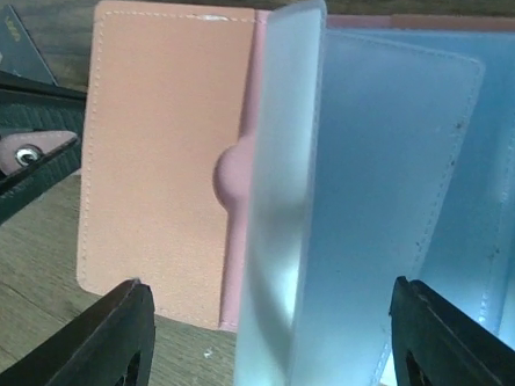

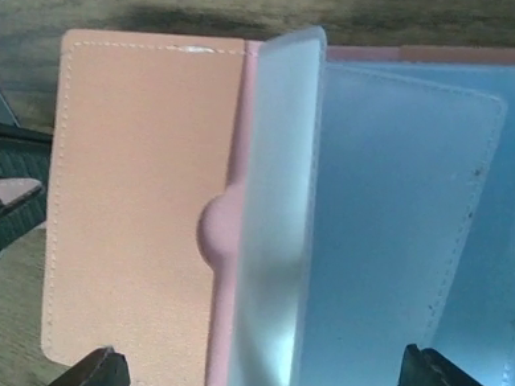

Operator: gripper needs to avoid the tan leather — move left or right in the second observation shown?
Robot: right
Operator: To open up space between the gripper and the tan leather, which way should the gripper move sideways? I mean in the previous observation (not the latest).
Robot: right
